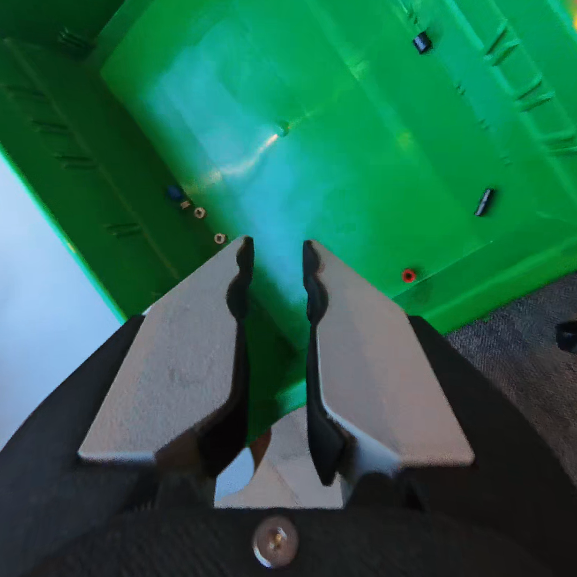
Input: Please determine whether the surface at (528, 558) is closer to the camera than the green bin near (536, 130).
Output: yep
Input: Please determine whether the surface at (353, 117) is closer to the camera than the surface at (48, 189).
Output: nope
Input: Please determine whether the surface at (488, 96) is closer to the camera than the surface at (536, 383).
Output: yep
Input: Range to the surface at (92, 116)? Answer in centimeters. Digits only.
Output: 24.0
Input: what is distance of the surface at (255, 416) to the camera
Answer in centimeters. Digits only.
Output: 21.4
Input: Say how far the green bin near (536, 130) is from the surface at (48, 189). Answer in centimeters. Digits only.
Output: 23.0
